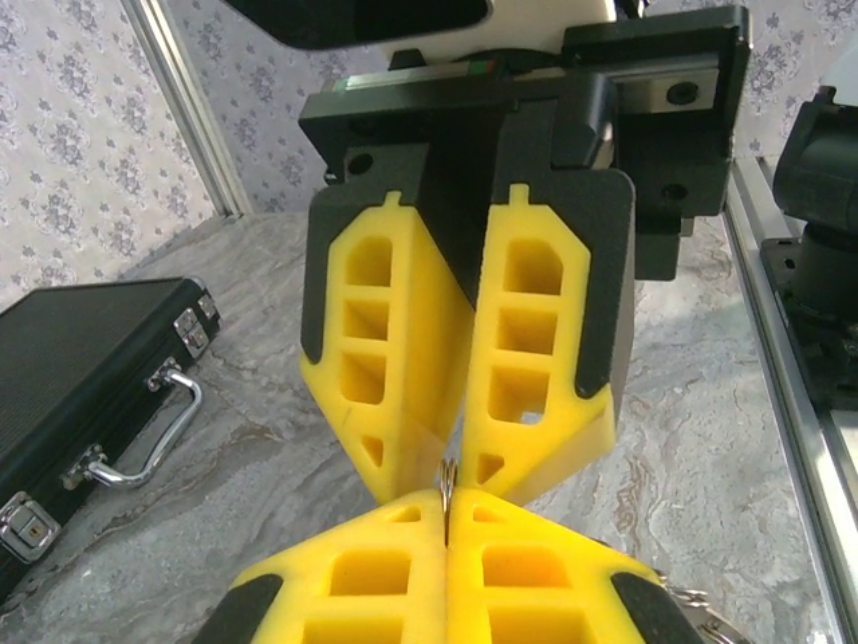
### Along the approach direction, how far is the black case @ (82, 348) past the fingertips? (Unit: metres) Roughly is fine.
Estimated 0.29 m.

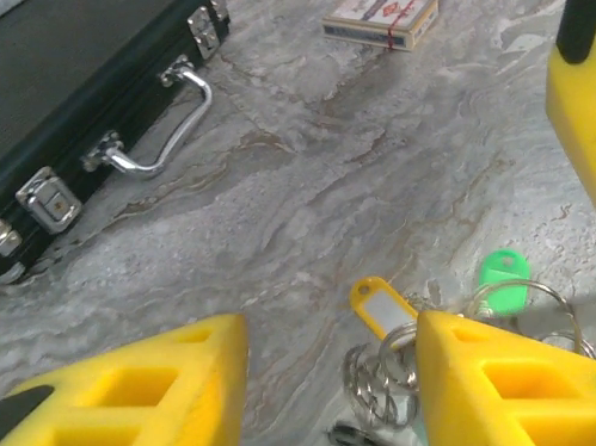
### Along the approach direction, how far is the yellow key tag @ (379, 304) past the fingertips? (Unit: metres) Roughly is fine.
Estimated 0.12 m.

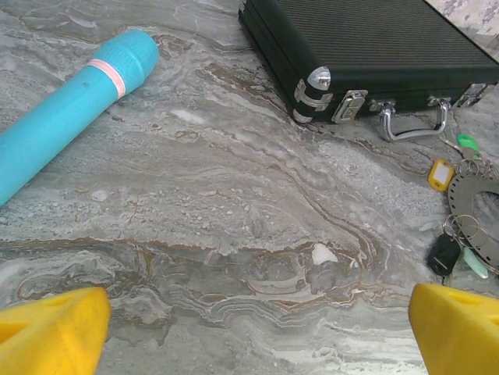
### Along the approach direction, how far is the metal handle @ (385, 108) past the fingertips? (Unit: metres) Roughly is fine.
Estimated 0.27 m.

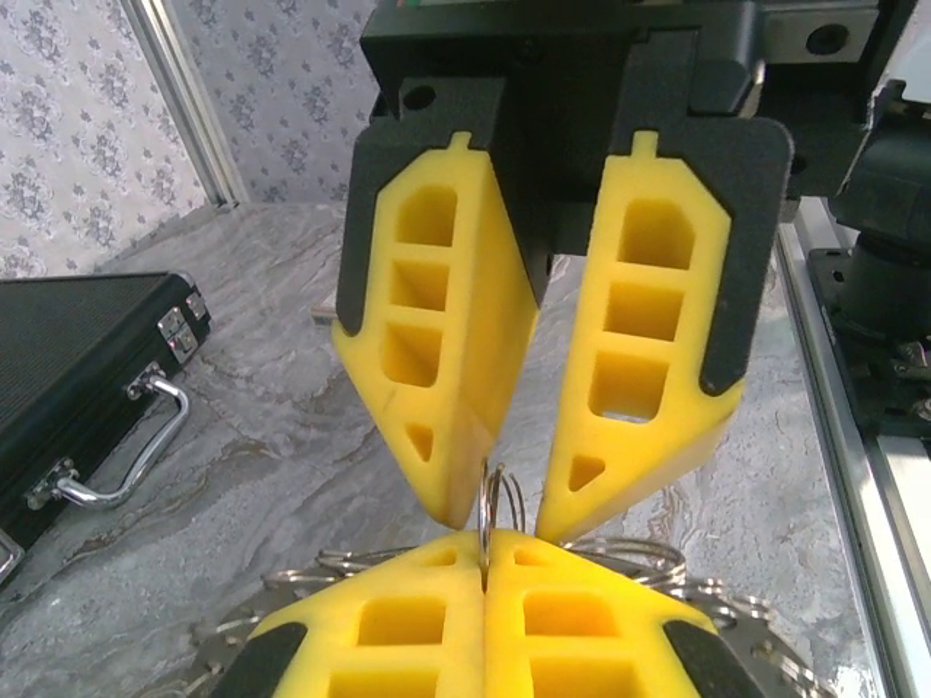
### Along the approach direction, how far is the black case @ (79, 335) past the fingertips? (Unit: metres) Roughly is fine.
Estimated 0.30 m.

